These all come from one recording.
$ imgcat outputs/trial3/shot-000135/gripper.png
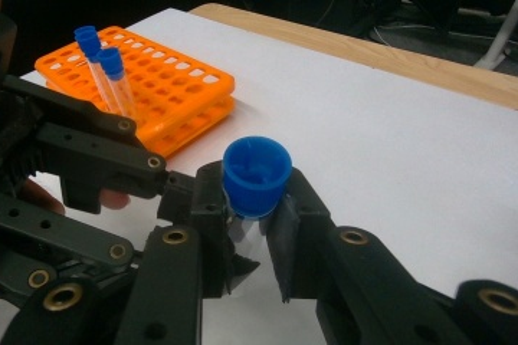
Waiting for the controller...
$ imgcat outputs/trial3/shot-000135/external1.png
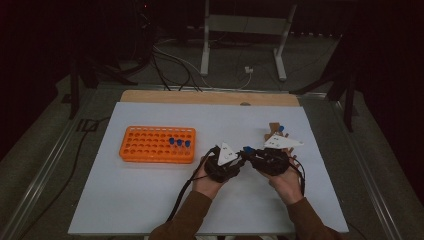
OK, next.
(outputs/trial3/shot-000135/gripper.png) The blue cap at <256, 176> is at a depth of 3.8 inches.
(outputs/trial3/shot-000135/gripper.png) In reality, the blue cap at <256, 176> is 0.7 inches wide.
